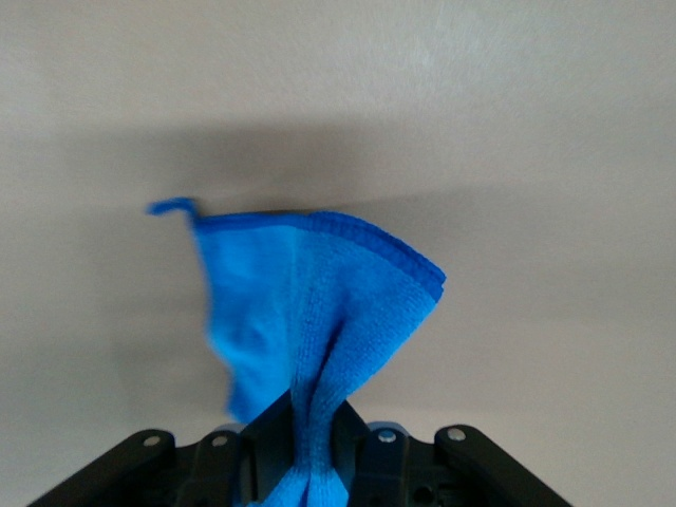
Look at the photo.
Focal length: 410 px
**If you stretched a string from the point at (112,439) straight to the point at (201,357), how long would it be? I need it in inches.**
4.0 inches

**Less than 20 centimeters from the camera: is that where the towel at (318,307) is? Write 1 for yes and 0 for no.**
1

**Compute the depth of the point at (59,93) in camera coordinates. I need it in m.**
It's roughly 0.212 meters from the lens.

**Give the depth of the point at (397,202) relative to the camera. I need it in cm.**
Its depth is about 23.0 centimeters.

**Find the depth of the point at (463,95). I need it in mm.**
About 210 millimeters.

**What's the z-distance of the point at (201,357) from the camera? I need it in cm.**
About 26.6 centimeters.

